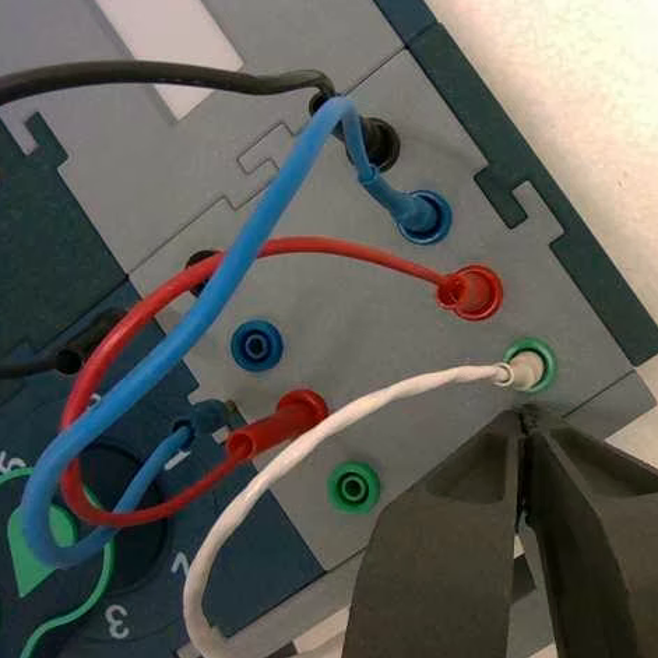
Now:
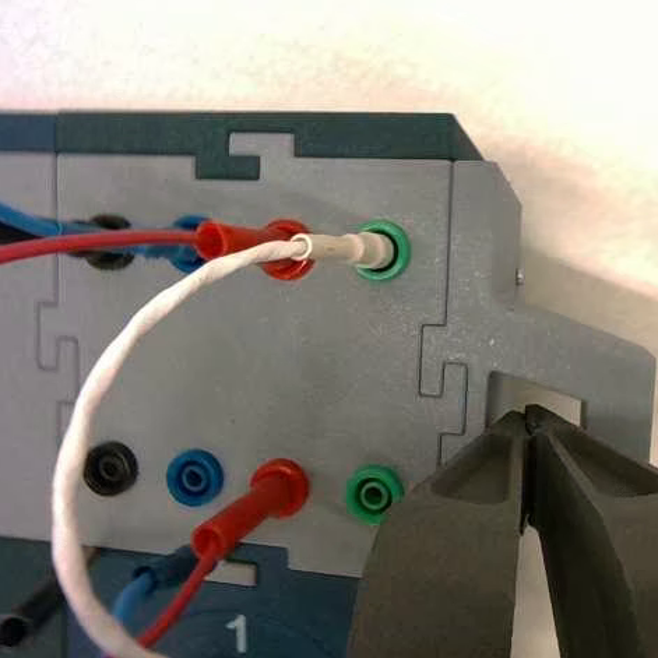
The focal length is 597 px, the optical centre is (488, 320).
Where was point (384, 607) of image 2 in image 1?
on the gripper
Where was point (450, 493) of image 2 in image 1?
on the gripper
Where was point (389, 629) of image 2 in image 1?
on the gripper
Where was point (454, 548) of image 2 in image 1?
on the gripper
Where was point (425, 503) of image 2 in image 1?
on the gripper
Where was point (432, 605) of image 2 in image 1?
on the gripper
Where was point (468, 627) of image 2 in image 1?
on the gripper
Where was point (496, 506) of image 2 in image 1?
on the gripper
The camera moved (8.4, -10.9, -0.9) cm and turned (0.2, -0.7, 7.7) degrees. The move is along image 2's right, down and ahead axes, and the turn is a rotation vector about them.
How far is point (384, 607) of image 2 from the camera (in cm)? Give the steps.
In image 1: it moves with the camera, so can't triangulate
Depth ~ 6.9 cm
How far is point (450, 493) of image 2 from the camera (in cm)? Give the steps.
In image 1: it moves with the camera, so can't triangulate
Depth ~ 8.8 cm
